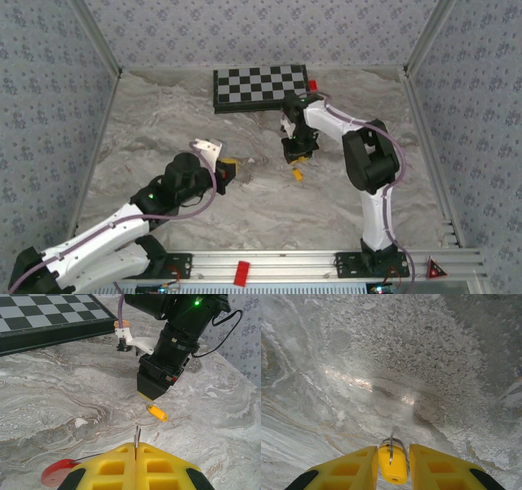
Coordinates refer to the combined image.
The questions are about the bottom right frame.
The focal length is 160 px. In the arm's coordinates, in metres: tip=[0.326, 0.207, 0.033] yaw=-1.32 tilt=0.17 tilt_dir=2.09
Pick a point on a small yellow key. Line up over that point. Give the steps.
Small yellow key: pixel (392, 463)
Where the gripper would land: (398, 430)
Gap right in the image ~ -0.004 m
Gap up in the image ~ -0.030 m
Image right, in the arm's axes = (cos(yaw), sin(yaw)) = (cos(-1.32), sin(-1.32)) = (0.248, -0.969)
Image up, in the arm's axes = (-sin(yaw), cos(yaw)) = (0.969, 0.248)
Move = gap right * image right + gap up * image up = -0.004 * (0.248, -0.969) + (-0.030) * (0.969, 0.248) = (-0.030, -0.004) m
Target = tip + move = (0.326, 0.207) + (-0.030, -0.004) = (0.296, 0.203) m
Distance to move = sqrt((-0.030)**2 + (-0.004)**2) = 0.030 m
Already lined up (within 0.02 m)? 0.030 >= 0.02, so no
